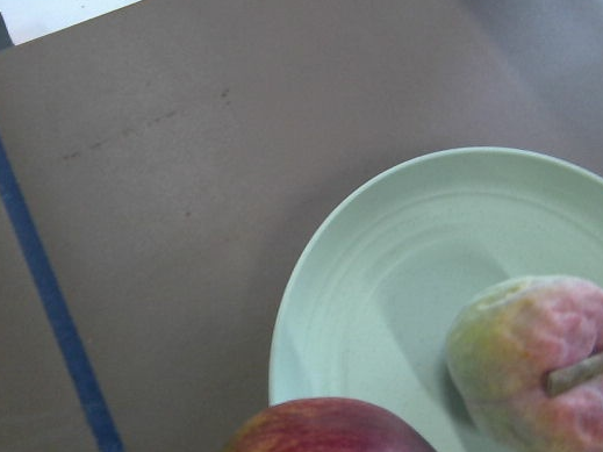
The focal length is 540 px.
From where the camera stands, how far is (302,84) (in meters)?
0.313

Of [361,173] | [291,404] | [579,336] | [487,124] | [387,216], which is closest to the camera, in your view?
[291,404]

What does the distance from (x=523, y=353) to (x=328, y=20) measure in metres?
0.225

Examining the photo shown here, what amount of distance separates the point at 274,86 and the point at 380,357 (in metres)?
0.162

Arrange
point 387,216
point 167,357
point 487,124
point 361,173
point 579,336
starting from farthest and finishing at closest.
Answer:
1. point 487,124
2. point 361,173
3. point 387,216
4. point 167,357
5. point 579,336

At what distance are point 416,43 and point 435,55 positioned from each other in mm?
14

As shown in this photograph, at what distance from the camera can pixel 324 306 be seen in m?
0.256

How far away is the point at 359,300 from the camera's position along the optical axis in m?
0.266

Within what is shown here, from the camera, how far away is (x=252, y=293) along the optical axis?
0.269 m

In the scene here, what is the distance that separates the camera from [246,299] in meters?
0.268

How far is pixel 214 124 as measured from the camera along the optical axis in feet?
0.977

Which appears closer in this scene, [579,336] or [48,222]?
[579,336]

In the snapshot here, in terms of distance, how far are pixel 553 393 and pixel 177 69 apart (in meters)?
0.247

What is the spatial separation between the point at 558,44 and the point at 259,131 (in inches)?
8.00

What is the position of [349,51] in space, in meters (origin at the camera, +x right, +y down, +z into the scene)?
(0.029, -0.106, 0.324)

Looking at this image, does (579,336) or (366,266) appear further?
(366,266)

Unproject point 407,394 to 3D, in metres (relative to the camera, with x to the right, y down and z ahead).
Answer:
(0.050, 0.080, 0.258)

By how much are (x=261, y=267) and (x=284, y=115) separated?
9.0 centimetres

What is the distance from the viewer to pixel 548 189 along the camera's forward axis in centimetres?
28.8

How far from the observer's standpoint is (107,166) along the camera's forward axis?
0.282 meters

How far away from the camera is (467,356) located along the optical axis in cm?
22.1

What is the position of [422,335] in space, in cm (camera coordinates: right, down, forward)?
(5.9, 5.4, 26.8)

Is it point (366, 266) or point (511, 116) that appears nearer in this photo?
point (366, 266)
